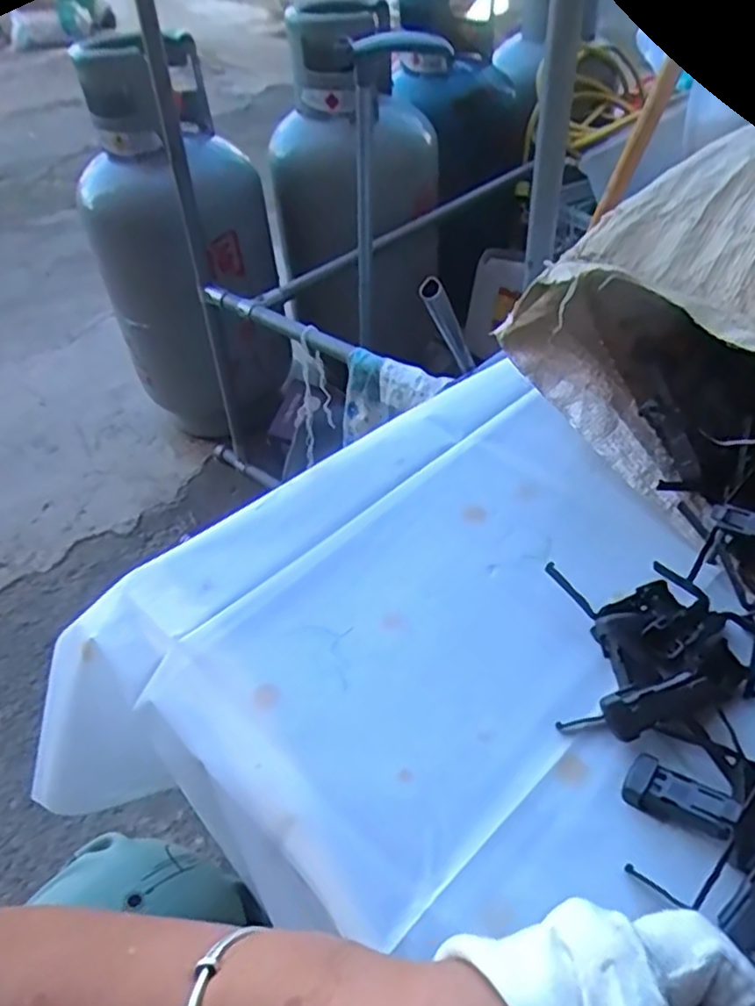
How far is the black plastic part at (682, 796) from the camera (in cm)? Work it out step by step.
Endpoints: (627, 773), (734, 828)
Real size: about 5.2 cm
Size in pixels = sqrt((734 - 627)^2 + (828 - 773)^2) = 120 px
Focal length: about 690 px
Distance = focal length * real size / size in pixels = 690 * 5.2 / 120 = 29.9 cm
